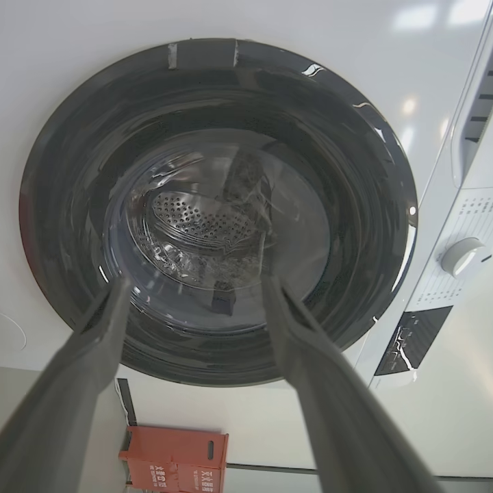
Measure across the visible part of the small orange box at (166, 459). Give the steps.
True size ≈ 45.4 cm
Endpoints: (119, 455), (225, 464)
Size in the image = sqrt((225 - 119)^2 + (464 - 455)^2) = 106 px
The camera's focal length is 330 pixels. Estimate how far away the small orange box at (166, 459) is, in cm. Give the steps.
Distance = focal length * true size / size in the image = 330 * 45.4 / 106 = 141.3 cm
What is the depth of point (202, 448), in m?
1.462
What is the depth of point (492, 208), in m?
0.389
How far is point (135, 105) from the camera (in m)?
0.354
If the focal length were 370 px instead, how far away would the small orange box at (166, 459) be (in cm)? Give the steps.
Distance = focal length * true size / size in the image = 370 * 45.4 / 106 = 158.5 cm
